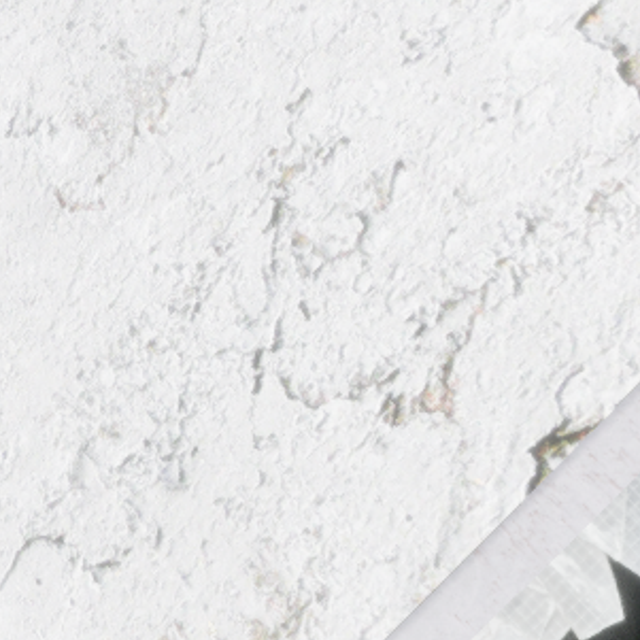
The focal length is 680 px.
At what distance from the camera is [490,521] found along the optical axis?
162 cm

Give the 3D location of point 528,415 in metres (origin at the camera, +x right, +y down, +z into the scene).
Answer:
(0.53, 0.24, 1.63)

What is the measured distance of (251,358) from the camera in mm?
2007

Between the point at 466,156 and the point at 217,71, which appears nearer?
the point at 466,156

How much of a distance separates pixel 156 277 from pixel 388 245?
73cm

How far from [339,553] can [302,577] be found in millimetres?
123

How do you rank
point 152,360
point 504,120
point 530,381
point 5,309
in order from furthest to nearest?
point 5,309, point 152,360, point 504,120, point 530,381

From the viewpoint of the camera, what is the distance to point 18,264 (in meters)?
2.44

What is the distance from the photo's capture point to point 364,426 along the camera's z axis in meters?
1.82

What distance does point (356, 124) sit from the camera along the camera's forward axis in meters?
2.00

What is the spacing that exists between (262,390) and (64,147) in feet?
3.52

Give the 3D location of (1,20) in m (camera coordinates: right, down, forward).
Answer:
(-1.02, -0.98, 2.66)

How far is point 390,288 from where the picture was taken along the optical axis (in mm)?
1864

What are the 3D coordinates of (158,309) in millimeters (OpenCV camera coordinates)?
(-456, -18, 2173)

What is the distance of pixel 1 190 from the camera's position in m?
2.52

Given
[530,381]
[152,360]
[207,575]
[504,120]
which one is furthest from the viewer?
[152,360]

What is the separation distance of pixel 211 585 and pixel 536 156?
1.47 metres

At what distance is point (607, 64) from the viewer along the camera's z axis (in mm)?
1718

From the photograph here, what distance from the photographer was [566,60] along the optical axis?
177cm

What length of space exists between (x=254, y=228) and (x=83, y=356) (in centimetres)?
67

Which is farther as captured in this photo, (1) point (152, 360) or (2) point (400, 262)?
(1) point (152, 360)

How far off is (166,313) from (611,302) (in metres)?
1.28

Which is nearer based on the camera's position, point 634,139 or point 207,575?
point 634,139
